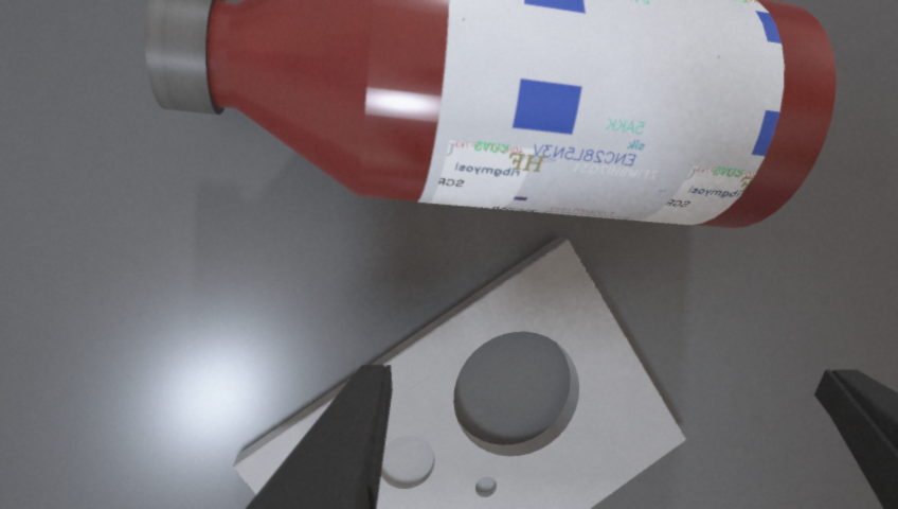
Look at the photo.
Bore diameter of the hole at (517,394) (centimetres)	5 cm
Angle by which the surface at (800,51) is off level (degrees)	22 degrees
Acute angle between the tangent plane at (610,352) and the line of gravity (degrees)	90 degrees
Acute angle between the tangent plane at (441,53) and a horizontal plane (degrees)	1 degree
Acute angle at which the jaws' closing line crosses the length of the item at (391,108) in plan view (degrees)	5 degrees
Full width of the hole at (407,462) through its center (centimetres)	2 cm
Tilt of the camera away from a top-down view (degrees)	13 degrees
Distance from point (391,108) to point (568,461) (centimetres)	15 cm
